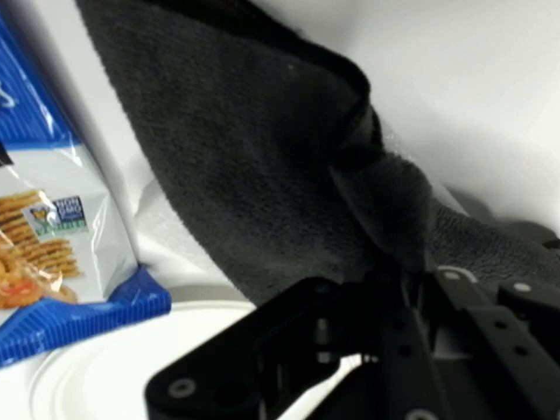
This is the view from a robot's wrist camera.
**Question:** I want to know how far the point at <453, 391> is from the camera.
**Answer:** It's roughly 8.4 centimetres from the lens.

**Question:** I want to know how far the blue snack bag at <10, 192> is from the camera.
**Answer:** It's roughly 20.8 centimetres from the lens.

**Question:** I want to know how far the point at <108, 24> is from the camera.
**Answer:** It's roughly 15.4 centimetres from the lens.

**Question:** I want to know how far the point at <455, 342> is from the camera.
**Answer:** It's roughly 10.5 centimetres from the lens.

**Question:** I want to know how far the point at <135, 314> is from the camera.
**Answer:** It's roughly 25.6 centimetres from the lens.

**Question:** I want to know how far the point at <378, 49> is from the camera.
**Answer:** It's roughly 19.6 centimetres from the lens.

